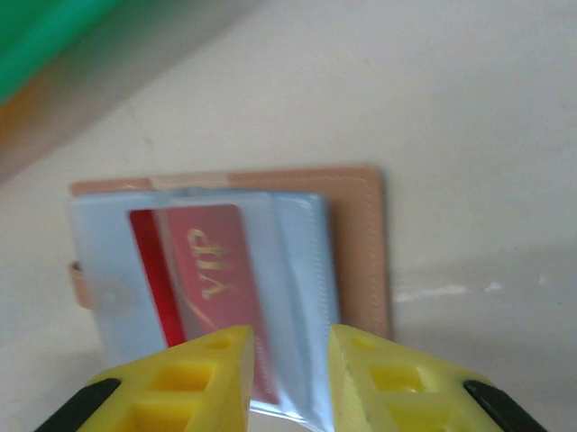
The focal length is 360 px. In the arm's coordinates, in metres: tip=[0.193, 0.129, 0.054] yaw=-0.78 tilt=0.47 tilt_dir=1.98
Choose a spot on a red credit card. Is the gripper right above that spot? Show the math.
Red credit card: pixel (209, 247)
Where the gripper would land: (335, 283)
Gap right in the image ≈ -0.053 m
Gap up in the image ≈ 0.005 m
Image right, in the arm's axes = (cos(yaw), sin(yaw)) = (cos(-0.78), sin(-0.78)) = (0.711, -0.703)
Image up, in the arm's axes = (-sin(yaw), cos(yaw)) = (0.703, 0.711)
Move = gap right * image right + gap up * image up = -0.053 * (0.711, -0.703) + 0.005 * (0.703, 0.711) = (-0.034, 0.041) m
Goal = tip + move = (0.193, 0.129) + (-0.034, 0.041) = (0.159, 0.170) m
Distance to move = sqrt((-0.034)^2 + 0.041^2) = 0.053 m
Lined up (within 0.02 m)? 0.053 >= 0.02, so no
